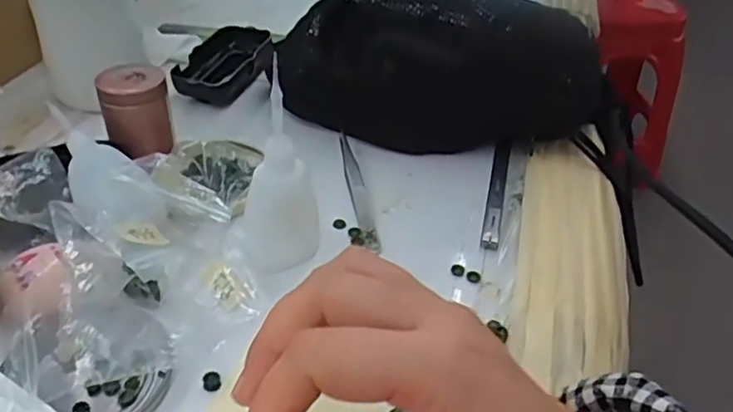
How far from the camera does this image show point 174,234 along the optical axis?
0.378 m

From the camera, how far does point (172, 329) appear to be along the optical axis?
32.6cm

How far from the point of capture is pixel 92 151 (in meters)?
0.398

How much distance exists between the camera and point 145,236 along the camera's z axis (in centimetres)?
34.9

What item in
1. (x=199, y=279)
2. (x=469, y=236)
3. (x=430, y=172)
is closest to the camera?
(x=199, y=279)

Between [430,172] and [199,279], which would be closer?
[199,279]

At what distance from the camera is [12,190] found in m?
0.367

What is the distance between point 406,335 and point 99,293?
7.14 inches

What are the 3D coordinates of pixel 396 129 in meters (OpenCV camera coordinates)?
(0.022, -0.055, 0.456)

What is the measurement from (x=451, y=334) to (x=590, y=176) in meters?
0.299

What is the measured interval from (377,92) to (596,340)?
0.710 ft

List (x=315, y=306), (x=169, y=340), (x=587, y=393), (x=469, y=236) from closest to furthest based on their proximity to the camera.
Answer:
(x=315, y=306) → (x=587, y=393) → (x=169, y=340) → (x=469, y=236)

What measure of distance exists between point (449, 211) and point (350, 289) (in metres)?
0.221

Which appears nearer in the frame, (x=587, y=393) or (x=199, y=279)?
(x=587, y=393)

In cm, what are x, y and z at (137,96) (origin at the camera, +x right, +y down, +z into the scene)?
(-15.0, -7.2, 41.1)

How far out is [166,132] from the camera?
1.424ft

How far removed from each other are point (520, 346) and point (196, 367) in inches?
6.50

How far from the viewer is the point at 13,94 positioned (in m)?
0.507

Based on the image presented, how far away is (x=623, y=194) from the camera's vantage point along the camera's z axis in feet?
1.520

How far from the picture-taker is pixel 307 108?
0.487 meters

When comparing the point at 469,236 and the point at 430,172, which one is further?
the point at 430,172

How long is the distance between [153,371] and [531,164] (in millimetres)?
291

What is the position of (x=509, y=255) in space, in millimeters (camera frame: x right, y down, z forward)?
(88, 31, 389)
